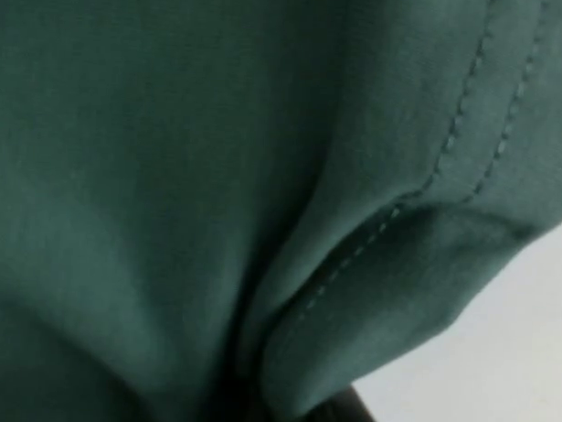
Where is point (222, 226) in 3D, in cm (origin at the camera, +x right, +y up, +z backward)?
(-0.8, -0.2, -11.8)

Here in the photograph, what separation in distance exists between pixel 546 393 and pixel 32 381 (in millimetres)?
102

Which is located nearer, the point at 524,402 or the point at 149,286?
the point at 149,286

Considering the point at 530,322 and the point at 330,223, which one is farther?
the point at 530,322

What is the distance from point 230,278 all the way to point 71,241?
0.078 ft

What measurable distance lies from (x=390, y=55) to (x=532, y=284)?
63mm

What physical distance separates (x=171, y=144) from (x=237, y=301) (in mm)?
25

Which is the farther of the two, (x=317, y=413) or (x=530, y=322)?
(x=530, y=322)

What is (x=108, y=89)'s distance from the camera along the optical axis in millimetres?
116

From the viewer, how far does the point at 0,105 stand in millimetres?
115

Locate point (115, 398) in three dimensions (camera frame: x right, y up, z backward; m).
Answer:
(-0.025, -0.028, -0.123)

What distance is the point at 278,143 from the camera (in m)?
0.121

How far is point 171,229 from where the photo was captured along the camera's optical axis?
0.118 metres

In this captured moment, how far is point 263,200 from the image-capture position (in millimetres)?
119

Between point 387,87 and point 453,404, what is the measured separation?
0.076 metres

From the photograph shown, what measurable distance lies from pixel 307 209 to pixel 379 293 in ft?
0.051

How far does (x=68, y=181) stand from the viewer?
118 millimetres

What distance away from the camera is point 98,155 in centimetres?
11.8

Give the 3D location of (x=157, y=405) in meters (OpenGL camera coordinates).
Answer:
(-0.018, -0.028, -0.120)

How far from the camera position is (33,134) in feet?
0.381

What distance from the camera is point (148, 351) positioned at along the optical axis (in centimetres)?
11.7
